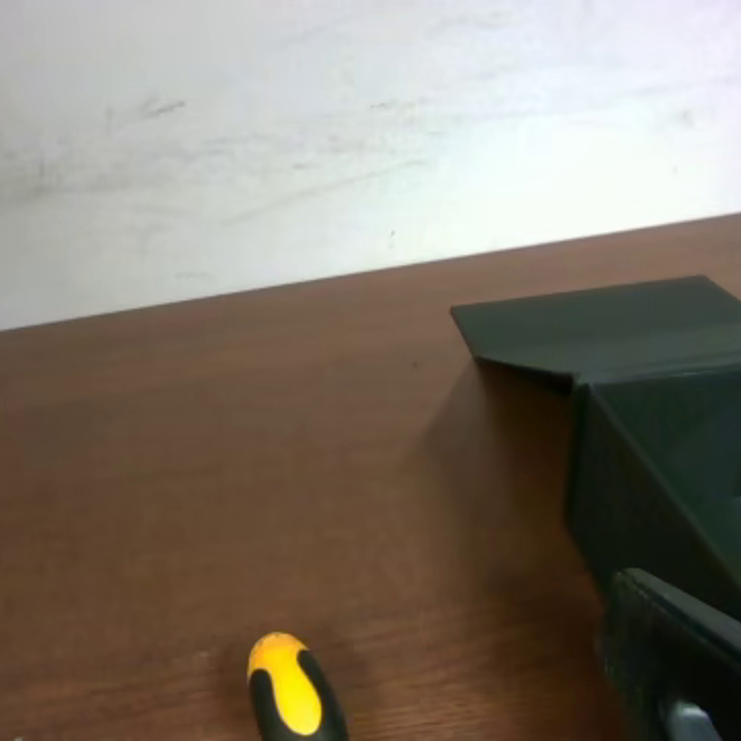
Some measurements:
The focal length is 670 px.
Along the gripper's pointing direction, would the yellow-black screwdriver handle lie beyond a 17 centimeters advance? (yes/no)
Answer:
no
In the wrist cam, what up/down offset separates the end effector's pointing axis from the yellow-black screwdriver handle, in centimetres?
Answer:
down: 13.6 centimeters
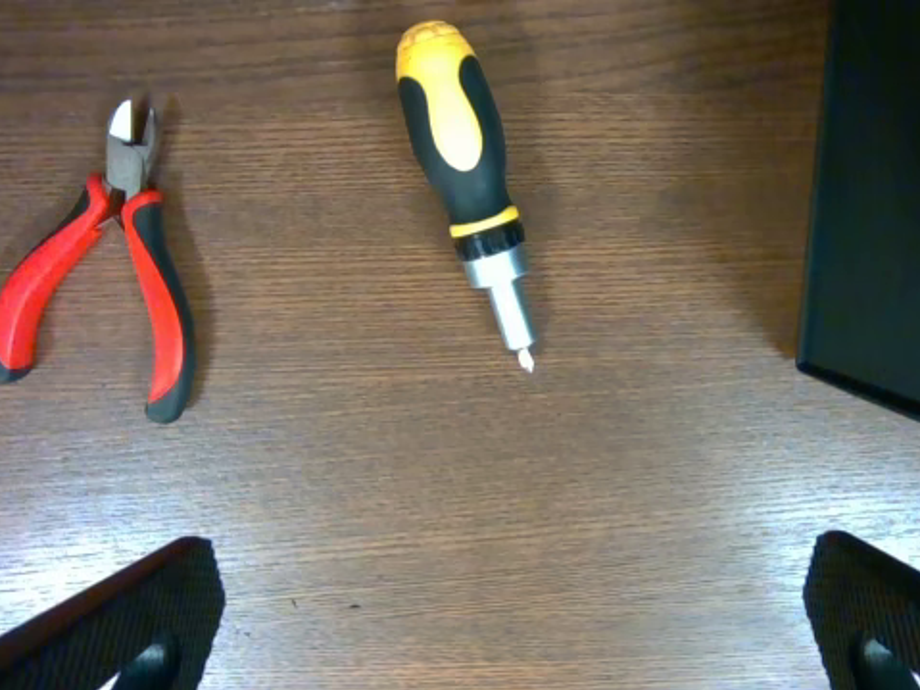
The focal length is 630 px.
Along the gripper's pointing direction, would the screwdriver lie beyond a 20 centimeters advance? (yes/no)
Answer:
no
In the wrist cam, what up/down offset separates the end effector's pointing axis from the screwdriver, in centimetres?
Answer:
up: 4.8 centimeters
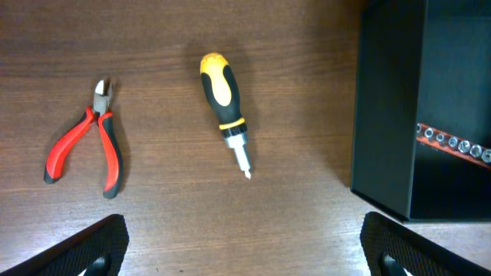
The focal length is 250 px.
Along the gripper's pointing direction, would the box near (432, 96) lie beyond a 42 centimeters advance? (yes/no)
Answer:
no
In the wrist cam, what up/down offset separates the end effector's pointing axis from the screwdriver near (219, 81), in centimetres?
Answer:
up: 2.2 centimeters
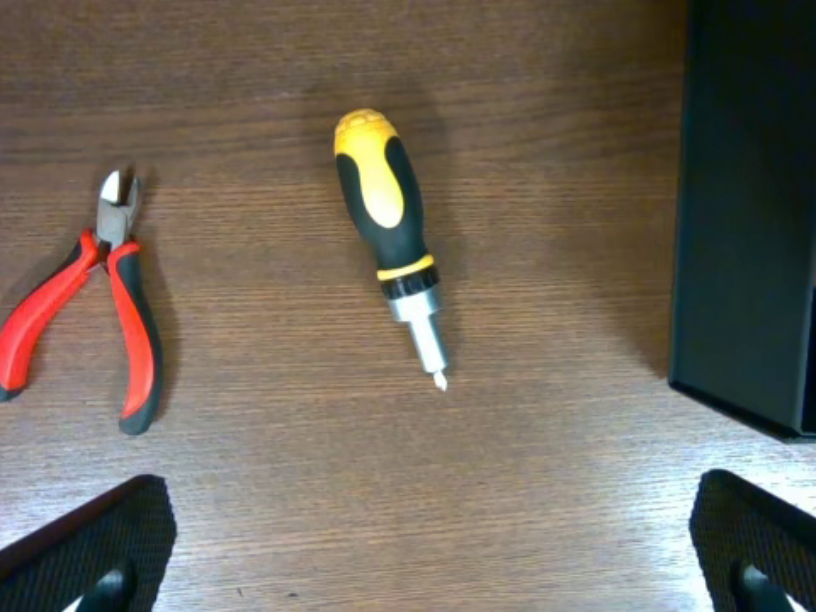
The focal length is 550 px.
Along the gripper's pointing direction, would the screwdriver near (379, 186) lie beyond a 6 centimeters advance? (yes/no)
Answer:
yes
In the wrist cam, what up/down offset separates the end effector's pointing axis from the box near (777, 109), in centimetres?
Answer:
up: 5.1 centimeters
